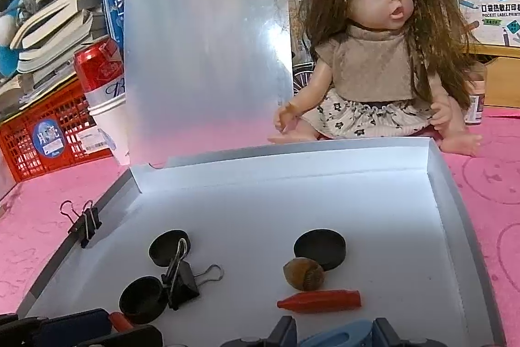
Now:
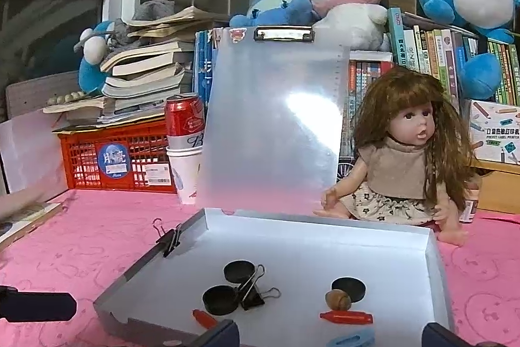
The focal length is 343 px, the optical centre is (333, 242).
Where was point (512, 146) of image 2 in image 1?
[516, 25]
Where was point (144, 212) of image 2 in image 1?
[83, 187]
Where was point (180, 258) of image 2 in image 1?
[104, 243]
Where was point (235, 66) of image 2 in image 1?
out of view
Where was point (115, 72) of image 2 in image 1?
[26, 45]
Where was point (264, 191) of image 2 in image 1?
[206, 126]
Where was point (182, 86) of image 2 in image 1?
[95, 33]
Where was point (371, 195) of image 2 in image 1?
[343, 104]
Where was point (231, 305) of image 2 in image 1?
[157, 306]
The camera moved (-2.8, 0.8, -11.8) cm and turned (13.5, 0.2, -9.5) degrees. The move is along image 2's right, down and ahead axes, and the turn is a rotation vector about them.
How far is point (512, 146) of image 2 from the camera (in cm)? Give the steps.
Same point in image 1: (516, 25)
Lens distortion: too large to triangulate
Depth ≈ 48.8 cm
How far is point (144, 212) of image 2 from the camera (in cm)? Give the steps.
Same point in image 1: (83, 187)
Lens distortion: too large to triangulate
Depth ≈ 51.1 cm
